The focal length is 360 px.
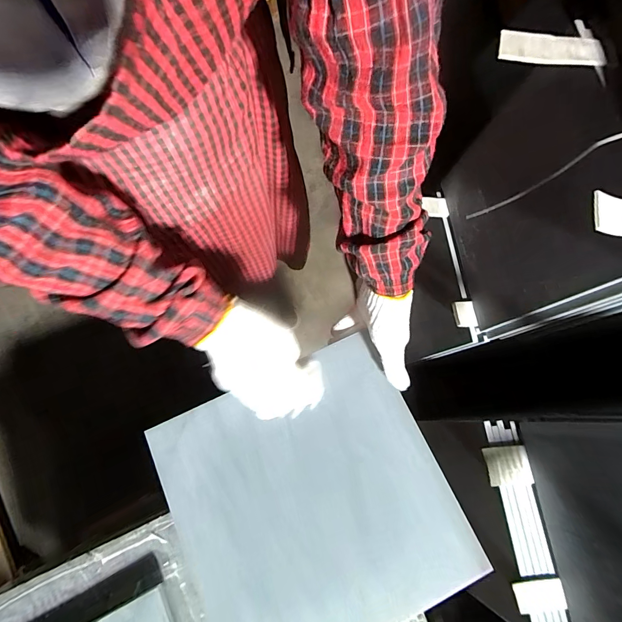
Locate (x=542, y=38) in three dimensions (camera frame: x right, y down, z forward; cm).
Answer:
(25.7, -30.3, 40.0)

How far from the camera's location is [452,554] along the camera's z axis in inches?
15.70

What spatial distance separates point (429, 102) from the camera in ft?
0.77

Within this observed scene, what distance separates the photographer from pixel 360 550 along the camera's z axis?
40.0 centimetres

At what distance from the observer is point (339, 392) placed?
45.0 centimetres

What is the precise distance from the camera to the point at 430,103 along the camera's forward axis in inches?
9.30

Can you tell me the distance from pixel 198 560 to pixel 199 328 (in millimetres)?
266

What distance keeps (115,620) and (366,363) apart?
1.249 feet

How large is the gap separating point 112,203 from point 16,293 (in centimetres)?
109.2

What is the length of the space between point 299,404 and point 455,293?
0.39 m

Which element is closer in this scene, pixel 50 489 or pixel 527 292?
pixel 527 292

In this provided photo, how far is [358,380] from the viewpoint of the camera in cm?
45.4

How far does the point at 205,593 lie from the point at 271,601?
7.2cm

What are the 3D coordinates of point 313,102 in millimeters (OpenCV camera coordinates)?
(2, -152, 261)

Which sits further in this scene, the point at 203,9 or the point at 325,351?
the point at 325,351

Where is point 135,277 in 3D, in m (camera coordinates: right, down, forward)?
(-0.141, -0.027, 0.287)

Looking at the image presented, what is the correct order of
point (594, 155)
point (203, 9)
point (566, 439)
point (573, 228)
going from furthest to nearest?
point (566, 439) → point (573, 228) → point (594, 155) → point (203, 9)

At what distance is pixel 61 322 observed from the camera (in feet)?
3.74

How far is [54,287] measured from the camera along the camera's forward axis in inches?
10.48

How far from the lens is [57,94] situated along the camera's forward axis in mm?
201

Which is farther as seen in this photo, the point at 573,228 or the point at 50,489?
the point at 50,489

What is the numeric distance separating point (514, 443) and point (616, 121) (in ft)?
1.50

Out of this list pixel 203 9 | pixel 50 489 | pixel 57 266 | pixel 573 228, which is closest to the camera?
pixel 203 9
